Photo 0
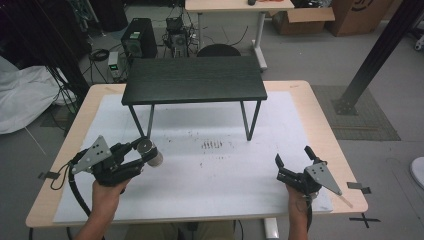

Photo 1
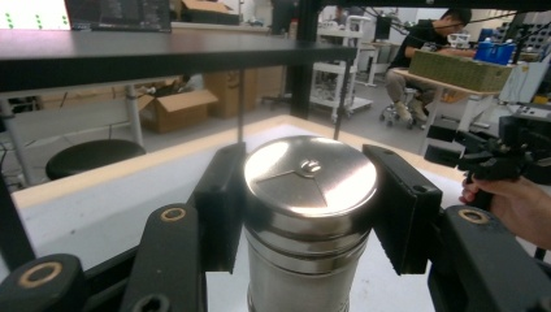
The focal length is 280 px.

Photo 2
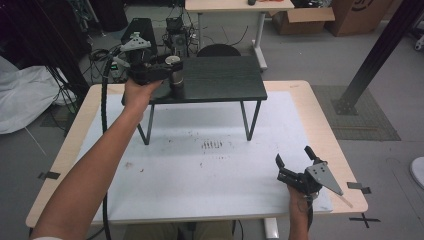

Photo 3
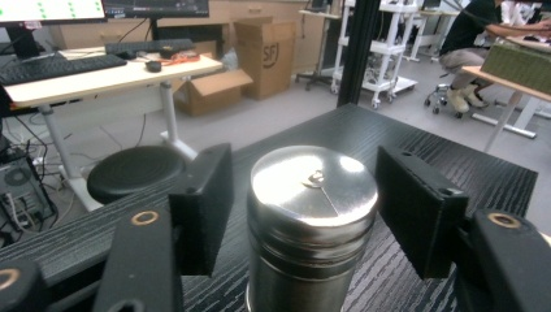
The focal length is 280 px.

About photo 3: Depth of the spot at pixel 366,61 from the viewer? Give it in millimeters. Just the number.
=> 1297
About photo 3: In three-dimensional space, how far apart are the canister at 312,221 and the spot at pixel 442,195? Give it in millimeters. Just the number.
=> 31
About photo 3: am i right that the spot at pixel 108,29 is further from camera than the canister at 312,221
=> yes
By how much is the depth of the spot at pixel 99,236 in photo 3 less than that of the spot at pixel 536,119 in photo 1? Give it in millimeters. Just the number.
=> 175
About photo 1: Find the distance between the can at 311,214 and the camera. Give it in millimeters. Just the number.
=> 64
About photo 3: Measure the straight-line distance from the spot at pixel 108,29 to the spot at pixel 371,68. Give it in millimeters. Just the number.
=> 2461
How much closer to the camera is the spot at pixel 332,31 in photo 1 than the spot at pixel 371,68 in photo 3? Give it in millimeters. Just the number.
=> 503
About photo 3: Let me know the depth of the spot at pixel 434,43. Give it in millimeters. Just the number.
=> 4796
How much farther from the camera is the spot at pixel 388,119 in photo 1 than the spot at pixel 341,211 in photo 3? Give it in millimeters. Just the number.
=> 2979
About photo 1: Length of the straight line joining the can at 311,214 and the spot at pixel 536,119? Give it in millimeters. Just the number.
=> 419
